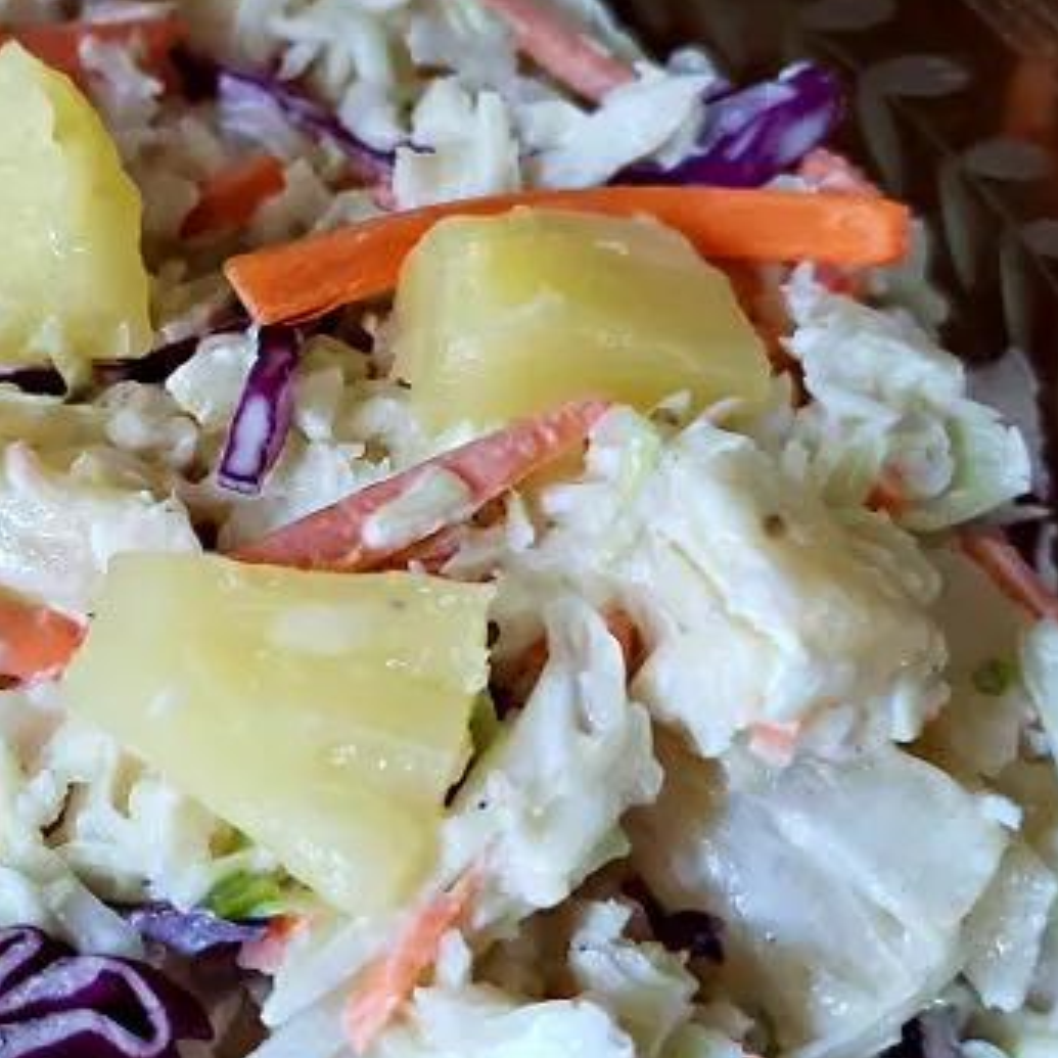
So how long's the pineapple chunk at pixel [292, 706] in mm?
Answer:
29 mm
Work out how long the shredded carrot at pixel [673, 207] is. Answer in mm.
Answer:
57 mm
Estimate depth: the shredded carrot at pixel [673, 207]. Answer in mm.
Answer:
320 mm
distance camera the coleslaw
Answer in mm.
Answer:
279 mm
